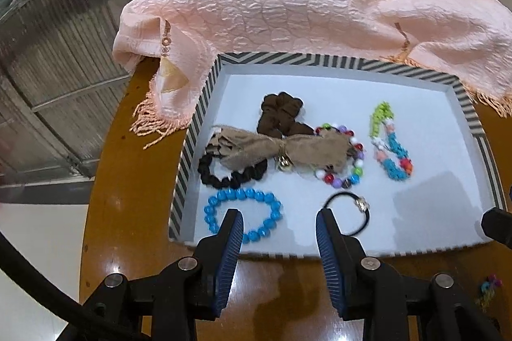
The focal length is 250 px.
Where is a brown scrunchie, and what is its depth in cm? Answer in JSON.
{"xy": [281, 108], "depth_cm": 26.4}
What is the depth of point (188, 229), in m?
0.209
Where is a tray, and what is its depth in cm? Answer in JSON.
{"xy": [431, 212], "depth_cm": 22.1}
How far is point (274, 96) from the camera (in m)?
0.271
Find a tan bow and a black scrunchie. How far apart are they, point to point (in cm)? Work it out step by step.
Tan bow: pixel (240, 148), depth ≈ 22.1 cm
Black scrunchie: pixel (256, 171), depth ≈ 23.6 cm
Difference in the image plane ≈ 2.4 cm
Depth difference = 23.6 − 22.1 = 1.5 cm
Distance = √(difference in the image plane² + depth difference²) = √(2.4² + 1.5²) = 2.8 cm
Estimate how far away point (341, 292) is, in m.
0.069
